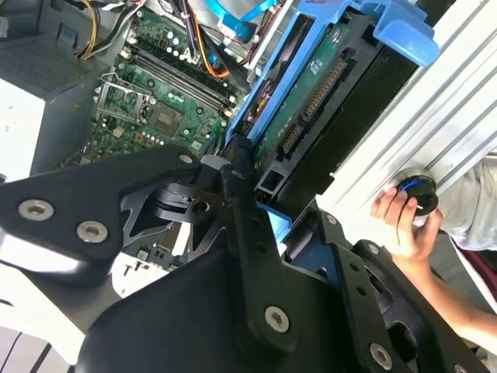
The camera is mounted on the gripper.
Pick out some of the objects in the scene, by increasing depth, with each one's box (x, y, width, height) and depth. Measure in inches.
1. green motherboard: [255, 23, 94, 146]; 4.2 in
2. green motherboard: [82, 9, 161, 154]; 16.9 in

